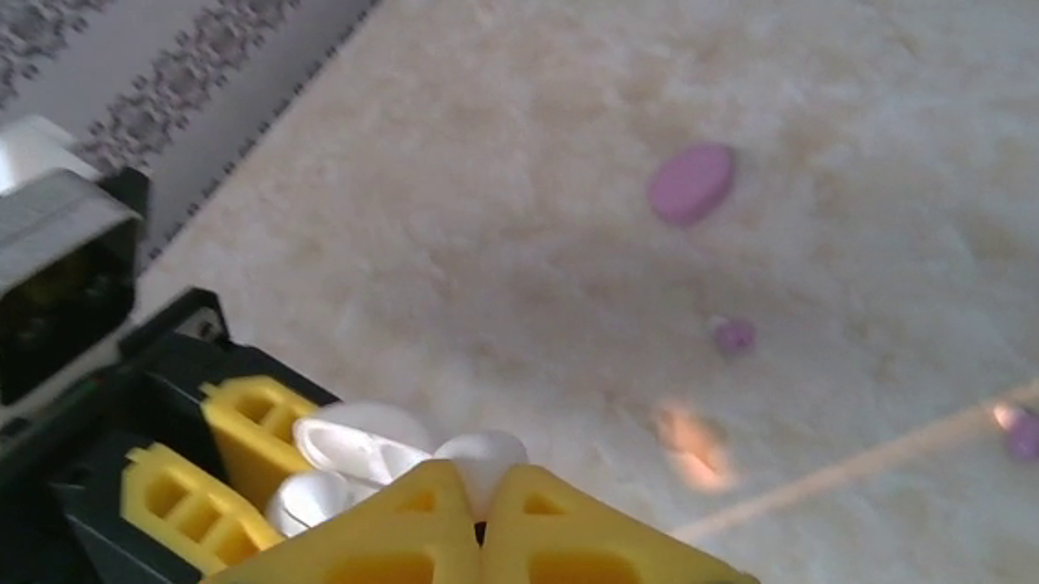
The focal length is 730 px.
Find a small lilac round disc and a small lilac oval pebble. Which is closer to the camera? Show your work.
Small lilac round disc: pixel (1032, 430), depth ≈ 33.0 cm
Small lilac oval pebble: pixel (692, 182), depth ≈ 46.6 cm
Comparison: 33.0 < 46.6
Closer to the camera: small lilac round disc
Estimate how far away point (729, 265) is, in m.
0.45
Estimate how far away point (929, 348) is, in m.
0.38
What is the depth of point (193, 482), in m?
0.18
